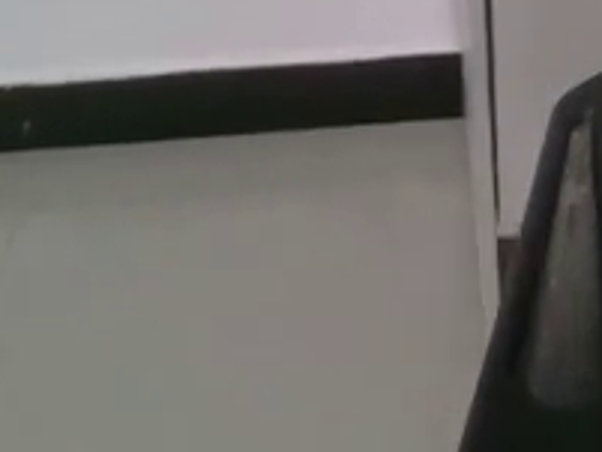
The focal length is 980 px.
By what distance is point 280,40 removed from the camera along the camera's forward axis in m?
0.786

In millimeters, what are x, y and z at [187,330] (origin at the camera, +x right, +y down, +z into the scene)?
(-76, 73, 738)

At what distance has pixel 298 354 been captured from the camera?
0.709 metres

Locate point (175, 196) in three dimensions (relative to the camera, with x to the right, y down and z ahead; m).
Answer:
(-0.095, -0.025, 0.816)

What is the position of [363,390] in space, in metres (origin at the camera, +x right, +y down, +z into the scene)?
(0.044, 0.111, 0.681)

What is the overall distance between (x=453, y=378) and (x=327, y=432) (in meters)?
0.090

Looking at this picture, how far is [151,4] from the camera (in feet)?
2.523

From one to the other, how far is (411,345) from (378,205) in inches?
5.08

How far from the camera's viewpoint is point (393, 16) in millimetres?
764

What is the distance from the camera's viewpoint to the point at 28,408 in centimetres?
72.2

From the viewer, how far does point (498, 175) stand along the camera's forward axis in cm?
54.3

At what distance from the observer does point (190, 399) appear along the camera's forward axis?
2.307 ft

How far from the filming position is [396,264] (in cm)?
74.0

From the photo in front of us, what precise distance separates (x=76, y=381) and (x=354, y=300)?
0.636 ft

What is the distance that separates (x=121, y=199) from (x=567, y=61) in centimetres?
43.9

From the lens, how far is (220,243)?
780 mm
